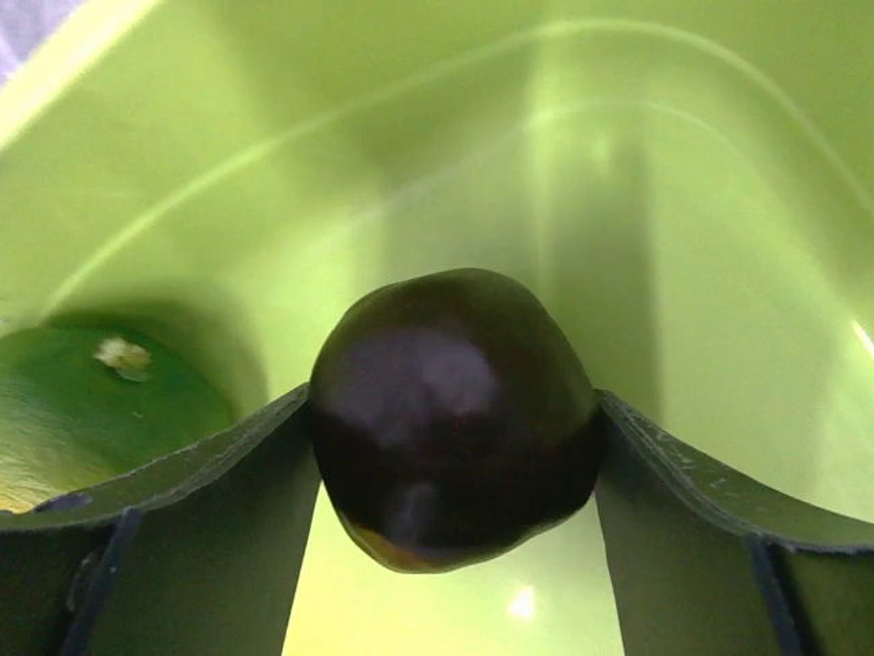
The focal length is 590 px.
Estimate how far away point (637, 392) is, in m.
0.149
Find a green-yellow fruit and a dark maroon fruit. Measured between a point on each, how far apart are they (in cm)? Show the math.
Green-yellow fruit: pixel (45, 417), depth ≈ 13.9 cm
Dark maroon fruit: pixel (459, 440), depth ≈ 10.6 cm
Difference in the image plane ≈ 10.0 cm
Depth difference = 13.9 − 10.6 = 3.3 cm
Total distance = √(difference in the image plane² + depth difference²) = √(10.0² + 3.3²) = 10.5 cm
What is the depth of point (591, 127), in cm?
14.3
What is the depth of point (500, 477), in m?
0.107
